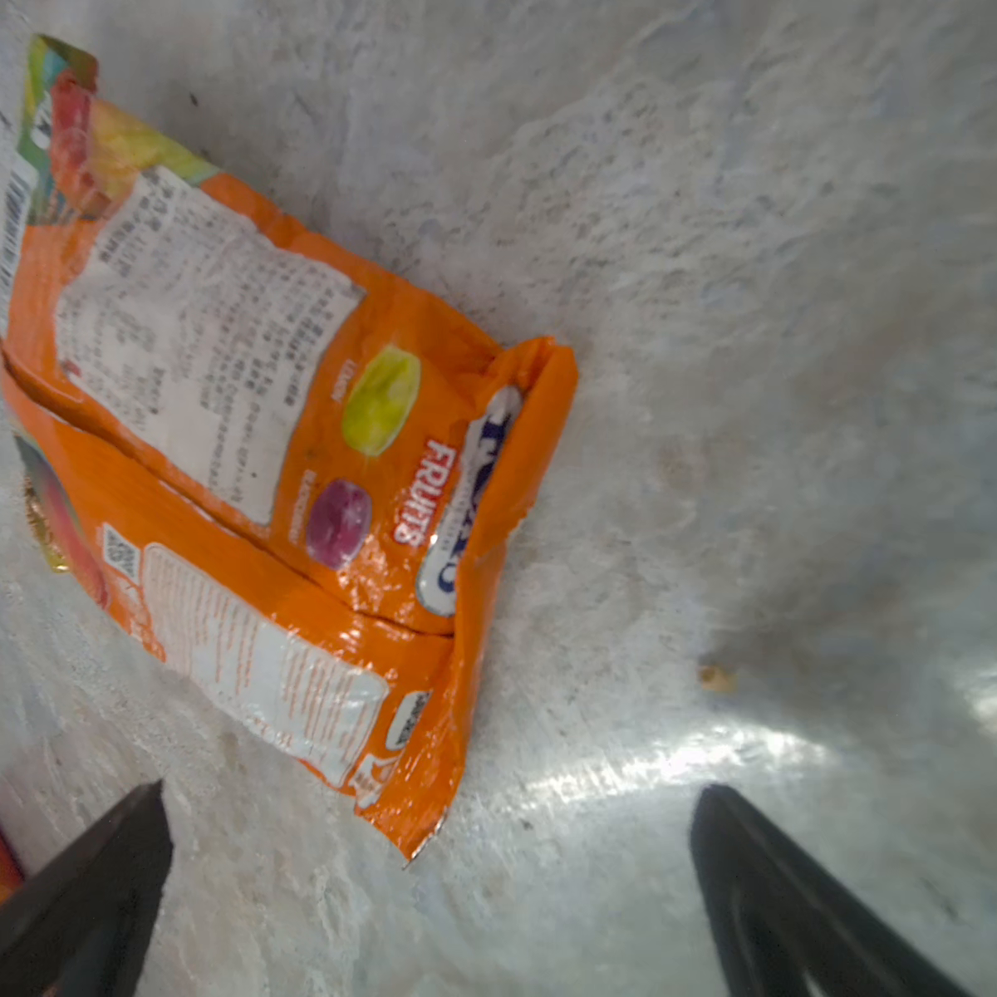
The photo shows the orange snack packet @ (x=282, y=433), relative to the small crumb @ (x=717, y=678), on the left.
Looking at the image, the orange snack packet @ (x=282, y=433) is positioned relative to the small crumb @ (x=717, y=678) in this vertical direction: up.
